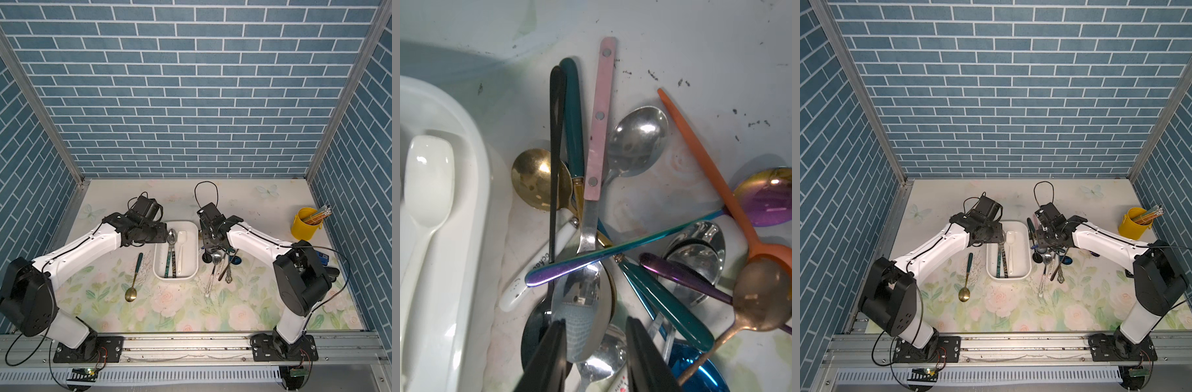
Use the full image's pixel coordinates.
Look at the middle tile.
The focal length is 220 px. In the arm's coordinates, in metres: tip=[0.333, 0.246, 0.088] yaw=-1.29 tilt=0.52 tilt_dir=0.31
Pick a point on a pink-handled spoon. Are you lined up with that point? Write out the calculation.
Pink-handled spoon: at (600, 119)
Where the gripper would land: (591, 286)
Error right in the image ~ 0.006 m
Error up in the image ~ 0.113 m
Image right, in the arm's axes = (cos(yaw), sin(yaw)) = (cos(-1.29), sin(-1.29)) = (0.277, -0.961)
Image up, in the arm's axes = (-sin(yaw), cos(yaw)) = (0.961, 0.277)
Move = error right * image right + error up * image up = 0.006 * (0.277, -0.961) + 0.113 * (0.961, 0.277) = (0.110, 0.026) m
New position = tip + move = (0.333, 0.246) + (0.110, 0.026) = (0.443, 0.272) m
Length of the move = sqrt(0.110**2 + 0.026**2) = 0.113 m
Lined up (within 0.02 m)? 0.113 >= 0.02, so no
